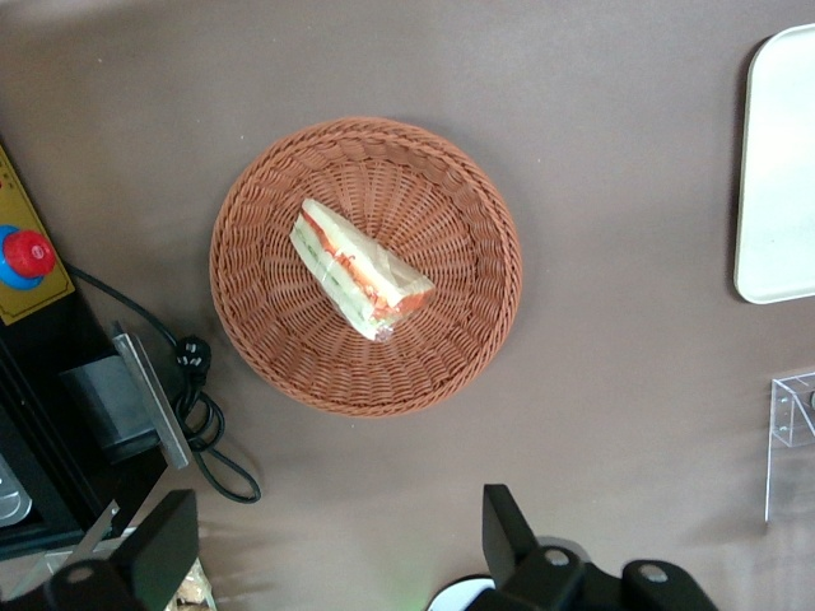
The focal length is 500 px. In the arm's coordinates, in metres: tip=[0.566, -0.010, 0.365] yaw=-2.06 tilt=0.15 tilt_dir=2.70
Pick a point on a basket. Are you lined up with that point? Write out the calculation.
Basket: at (445, 205)
Going straight down, the gripper lands at: (392, 268)
Offset right in the image ~ 0.050 m
Offset up in the image ~ 0.050 m
Image right, in the arm's axes = (cos(yaw), sin(yaw)) = (cos(-2.06), sin(-2.06)) = (-0.470, -0.883)
Image up, in the arm's axes = (-sin(yaw), cos(yaw)) = (0.883, -0.470)
Move = offset right * image right + offset up * image up = 0.050 * (-0.470, -0.883) + 0.050 * (0.883, -0.470) = (0.021, -0.068) m
Goal = tip + move = (0.566, -0.010) + (0.021, -0.068) = (0.587, -0.078) m
Length of the move = sqrt(0.021**2 + (-0.068)**2) = 0.071 m
Lined up (within 0.02 m)? 0.071 >= 0.02, so no
